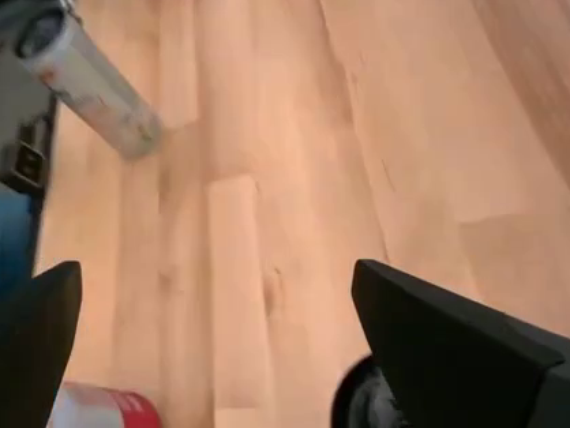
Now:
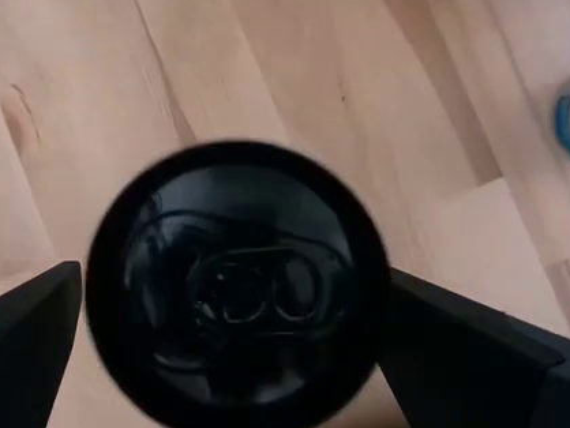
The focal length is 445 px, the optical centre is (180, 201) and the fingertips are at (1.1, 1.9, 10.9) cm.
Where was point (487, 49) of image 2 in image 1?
out of view
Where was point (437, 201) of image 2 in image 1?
out of view
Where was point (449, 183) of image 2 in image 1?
out of view
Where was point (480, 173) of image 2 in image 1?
out of view
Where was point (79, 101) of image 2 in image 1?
[320, 290]
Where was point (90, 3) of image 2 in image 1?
[343, 223]
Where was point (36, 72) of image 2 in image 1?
[294, 264]
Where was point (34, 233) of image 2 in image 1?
[262, 379]
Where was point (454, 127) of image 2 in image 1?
out of view
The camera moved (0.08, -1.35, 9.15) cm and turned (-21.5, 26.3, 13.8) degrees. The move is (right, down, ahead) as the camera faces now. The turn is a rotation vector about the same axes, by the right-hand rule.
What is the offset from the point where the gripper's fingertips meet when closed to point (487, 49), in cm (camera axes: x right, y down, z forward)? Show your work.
Same point in image 1: out of view, so can't triangulate
Estimated depth ≈ 22.5 cm
Right of the camera ≈ 15.7 cm
Down from the camera ≈ -7.8 cm
Offset = (right, down, depth) − fingertips = (15.7, -7.8, 22.5) − (1.1, 1.9, 10.9) = (14.6, -9.7, 11.6) cm
If I closed now, would that point be between the fingertips? no
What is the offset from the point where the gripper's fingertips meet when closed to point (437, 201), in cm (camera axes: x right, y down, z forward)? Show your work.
Same point in image 1: out of view, so can't triangulate
Estimated depth ≈ 22.5 cm
Right of the camera = (x − centre x) × depth / focal length = (437 − 180) × 22.5 / 445 = 13.0 cm
Down from the camera = (y − centre y) × depth / focal length = (201 − 201) × 22.5 / 445 = 0.0 cm
Offset = (right, down, depth) − fingertips = (13.0, 0.0, 22.5) − (1.1, 1.9, 10.9) = (11.9, -1.9, 11.6) cm
If I closed now, would that point be between the fingertips? no
